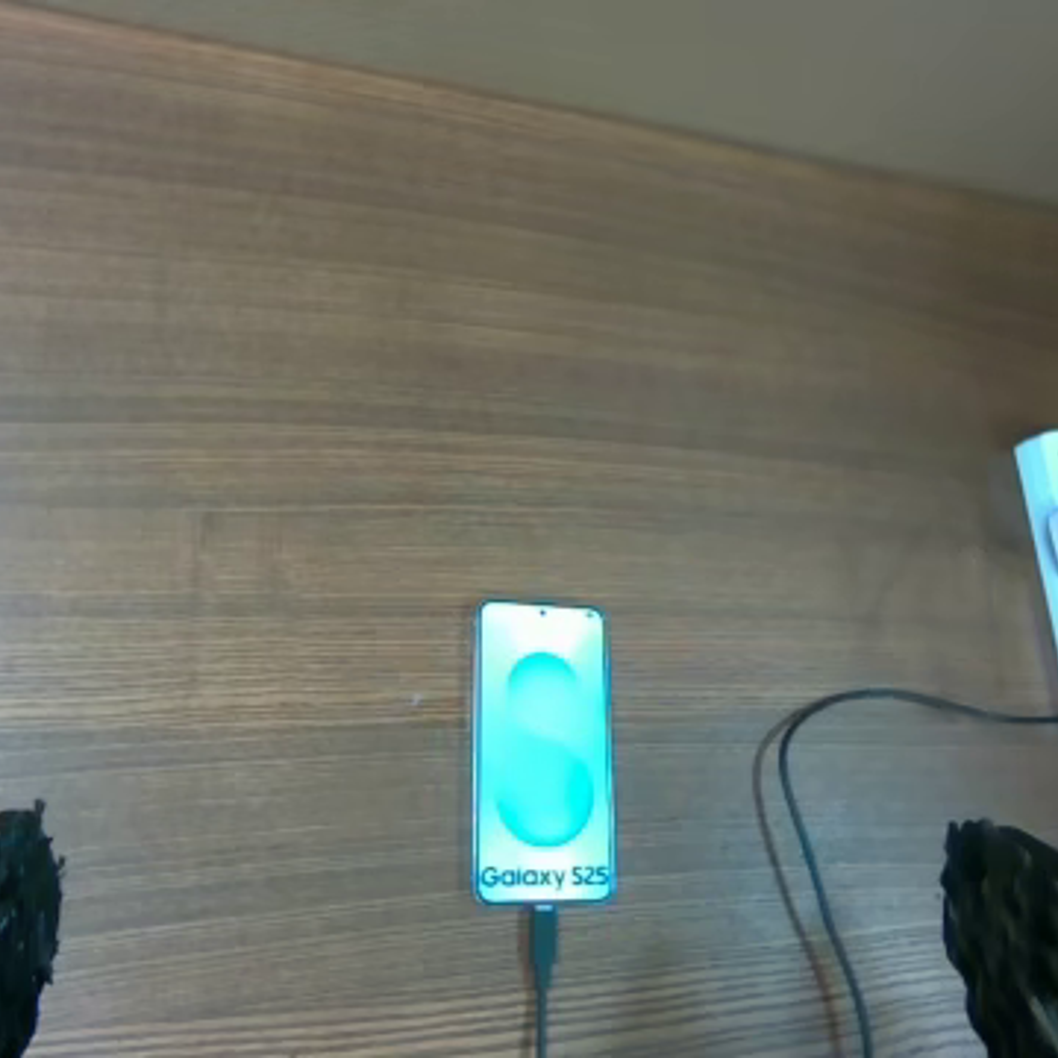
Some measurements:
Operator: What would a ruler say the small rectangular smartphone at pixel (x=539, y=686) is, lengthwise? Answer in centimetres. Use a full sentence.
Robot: The physical length of the small rectangular smartphone at pixel (x=539, y=686) comes to roughly 14.4 centimetres.
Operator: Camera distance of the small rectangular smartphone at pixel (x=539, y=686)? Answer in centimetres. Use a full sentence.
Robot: From where the picture was taken, the small rectangular smartphone at pixel (x=539, y=686) is about 48.3 centimetres away.
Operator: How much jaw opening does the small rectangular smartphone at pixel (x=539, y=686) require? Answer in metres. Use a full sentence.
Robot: A grasp on the small rectangular smartphone at pixel (x=539, y=686) requires a jaw opening of about 0.070 metres.
